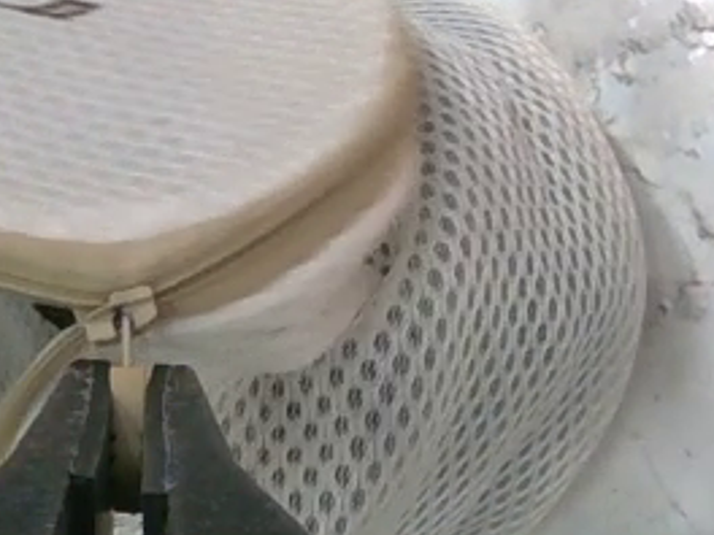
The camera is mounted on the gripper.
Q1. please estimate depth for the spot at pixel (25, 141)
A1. Approx. 14.8 centimeters

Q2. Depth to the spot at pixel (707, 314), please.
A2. Approx. 26.3 centimeters

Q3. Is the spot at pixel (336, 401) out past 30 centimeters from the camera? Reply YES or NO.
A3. NO

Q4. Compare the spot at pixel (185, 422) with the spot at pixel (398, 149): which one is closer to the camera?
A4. The spot at pixel (185, 422)

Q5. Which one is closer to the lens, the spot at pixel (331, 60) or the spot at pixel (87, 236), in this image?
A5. The spot at pixel (87, 236)

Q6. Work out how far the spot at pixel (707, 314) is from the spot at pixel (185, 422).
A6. Approx. 17.3 centimeters

